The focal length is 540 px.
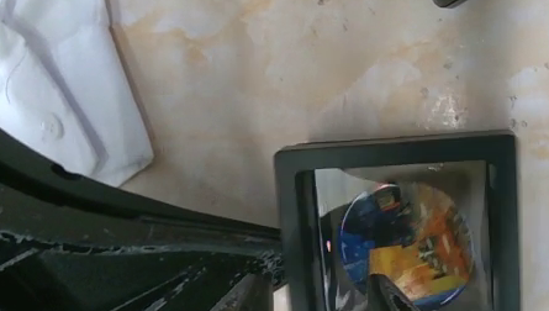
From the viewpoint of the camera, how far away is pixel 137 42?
0.713 feet

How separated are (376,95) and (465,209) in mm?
48

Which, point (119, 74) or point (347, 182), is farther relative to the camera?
point (119, 74)

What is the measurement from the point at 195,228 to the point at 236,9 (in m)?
0.079

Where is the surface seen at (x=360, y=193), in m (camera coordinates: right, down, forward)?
(0.027, 0.012, 0.163)

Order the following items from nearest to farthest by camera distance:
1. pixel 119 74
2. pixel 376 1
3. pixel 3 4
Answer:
pixel 376 1, pixel 119 74, pixel 3 4

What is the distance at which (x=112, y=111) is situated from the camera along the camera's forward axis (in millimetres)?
219

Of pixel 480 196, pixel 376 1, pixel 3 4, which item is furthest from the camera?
pixel 3 4

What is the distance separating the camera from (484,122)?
159 millimetres

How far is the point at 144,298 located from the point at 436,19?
0.123 metres

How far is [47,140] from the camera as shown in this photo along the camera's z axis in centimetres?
23.8

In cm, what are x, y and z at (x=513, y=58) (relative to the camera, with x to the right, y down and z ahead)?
(7.0, -2.8, 15.3)

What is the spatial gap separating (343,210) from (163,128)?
0.284 feet

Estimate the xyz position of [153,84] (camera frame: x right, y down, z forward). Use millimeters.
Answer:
(-46, -27, 216)

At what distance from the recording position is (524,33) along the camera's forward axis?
0.151m

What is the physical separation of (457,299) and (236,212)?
9.0cm

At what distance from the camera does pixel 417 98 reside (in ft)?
0.551

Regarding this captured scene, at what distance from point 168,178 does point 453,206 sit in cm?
11.6

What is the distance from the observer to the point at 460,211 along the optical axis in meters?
0.151

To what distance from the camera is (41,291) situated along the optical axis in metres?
0.153

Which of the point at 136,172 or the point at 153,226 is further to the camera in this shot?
the point at 136,172

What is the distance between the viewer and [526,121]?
0.153 meters
